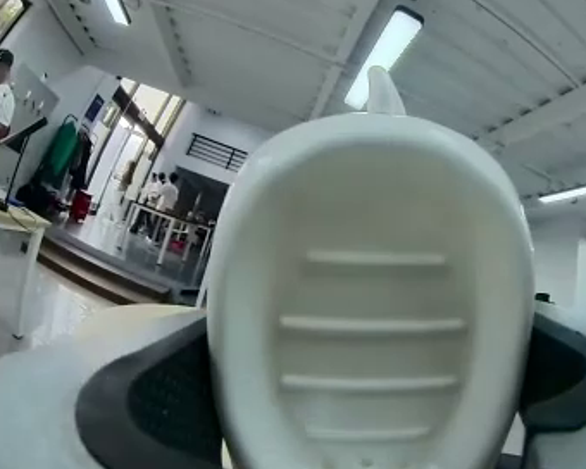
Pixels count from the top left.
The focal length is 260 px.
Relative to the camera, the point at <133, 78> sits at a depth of 314 centimeters.
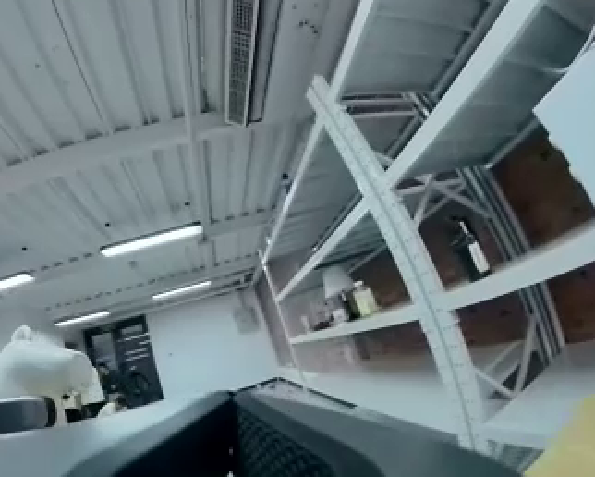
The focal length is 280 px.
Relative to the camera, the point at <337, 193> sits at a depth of 190 centimeters.
